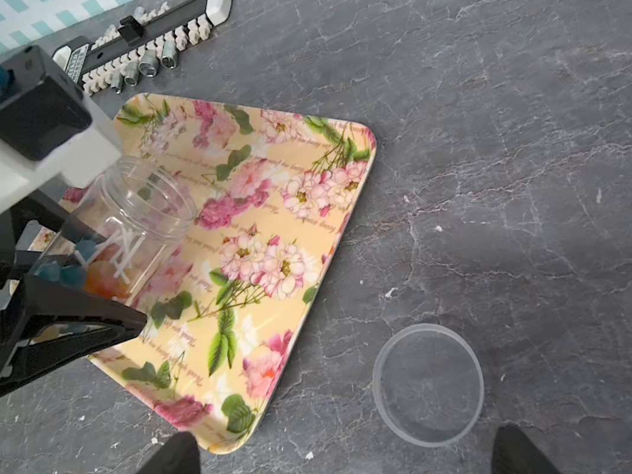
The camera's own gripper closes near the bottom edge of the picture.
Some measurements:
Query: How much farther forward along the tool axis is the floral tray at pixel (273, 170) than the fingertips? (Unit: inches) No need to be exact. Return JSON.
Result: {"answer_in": 9}
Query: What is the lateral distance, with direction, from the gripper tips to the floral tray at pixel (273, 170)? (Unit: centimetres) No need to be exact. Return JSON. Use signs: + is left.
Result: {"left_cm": 6}
